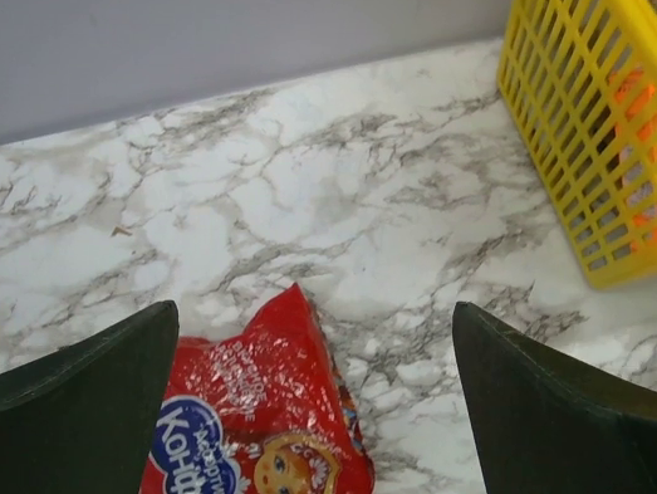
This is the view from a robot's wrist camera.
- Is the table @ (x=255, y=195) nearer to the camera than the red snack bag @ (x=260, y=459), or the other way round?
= red snack bag
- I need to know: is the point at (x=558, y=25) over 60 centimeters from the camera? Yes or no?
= No.
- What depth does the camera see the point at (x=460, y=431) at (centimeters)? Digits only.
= 42.5
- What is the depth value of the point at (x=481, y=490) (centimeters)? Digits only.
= 40.8
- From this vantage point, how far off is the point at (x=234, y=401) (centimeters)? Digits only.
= 37.6
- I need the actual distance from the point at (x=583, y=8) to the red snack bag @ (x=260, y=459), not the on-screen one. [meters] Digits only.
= 0.394
